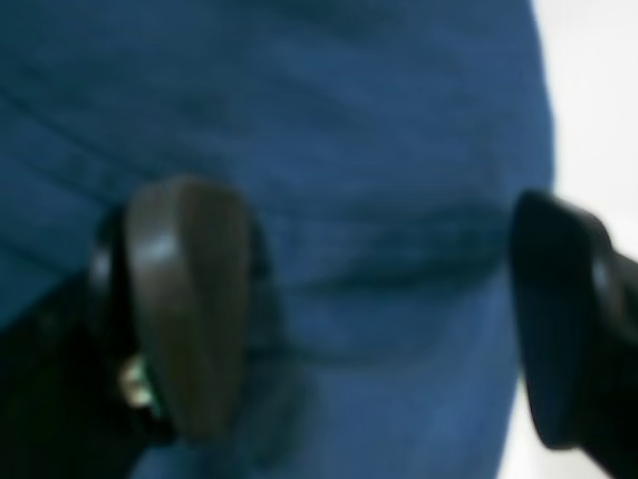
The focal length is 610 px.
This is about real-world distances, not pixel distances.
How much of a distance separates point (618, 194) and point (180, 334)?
9.7cm

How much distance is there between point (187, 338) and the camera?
0.087 m

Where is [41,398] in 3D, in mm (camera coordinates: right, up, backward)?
(-32, -19, -73)

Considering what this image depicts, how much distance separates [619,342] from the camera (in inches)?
2.88

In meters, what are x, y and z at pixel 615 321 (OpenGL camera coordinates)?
(0.038, -0.010, -0.074)

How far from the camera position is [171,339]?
0.087 meters

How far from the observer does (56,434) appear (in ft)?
0.248

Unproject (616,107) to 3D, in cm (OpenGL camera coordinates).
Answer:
(6.2, 2.8, -12.5)

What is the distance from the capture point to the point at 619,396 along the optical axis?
75 millimetres

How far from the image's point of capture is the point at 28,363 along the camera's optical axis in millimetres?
74

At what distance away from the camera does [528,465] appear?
4.92 inches

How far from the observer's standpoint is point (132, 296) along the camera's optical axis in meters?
0.087

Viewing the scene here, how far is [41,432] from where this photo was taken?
7.3 centimetres
